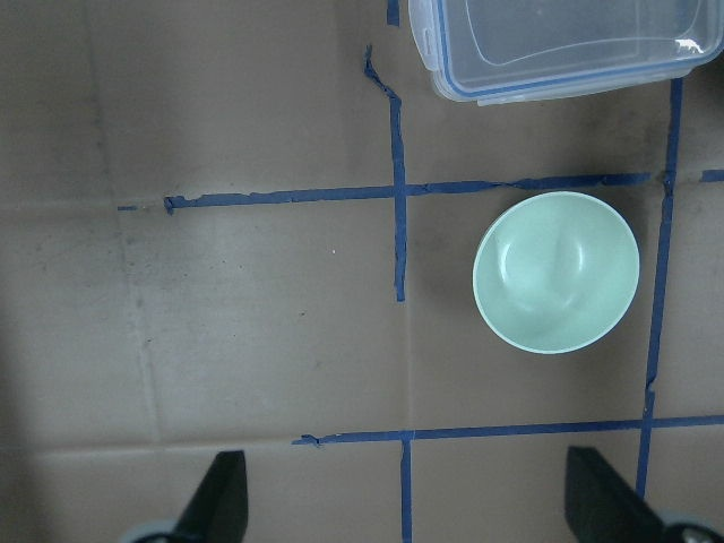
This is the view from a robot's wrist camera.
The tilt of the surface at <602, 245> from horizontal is 64°.
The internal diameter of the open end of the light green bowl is 4.9 inches.
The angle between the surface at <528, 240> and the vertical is 85°.
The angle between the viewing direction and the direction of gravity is 13°.
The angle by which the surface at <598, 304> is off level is 67°.
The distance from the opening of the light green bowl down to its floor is 1.9 inches.
